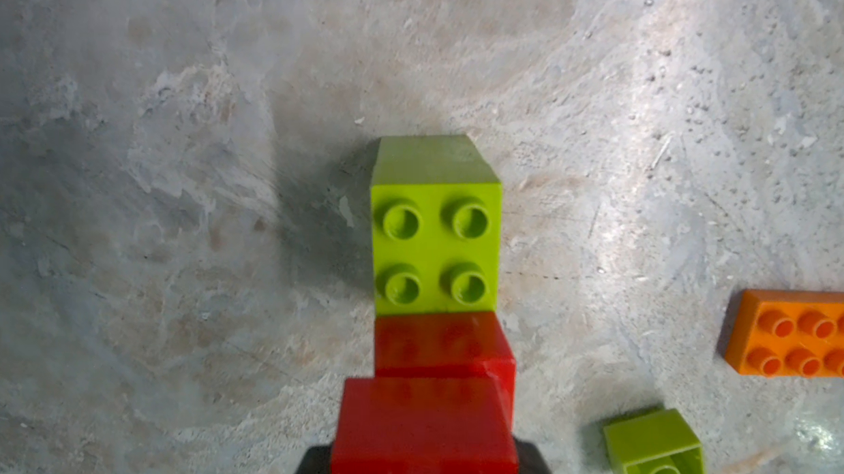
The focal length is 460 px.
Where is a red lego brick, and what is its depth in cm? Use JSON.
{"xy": [440, 346], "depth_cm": 10.8}
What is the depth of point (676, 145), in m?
0.167
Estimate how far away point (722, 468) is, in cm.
21.7
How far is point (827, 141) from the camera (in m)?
0.168
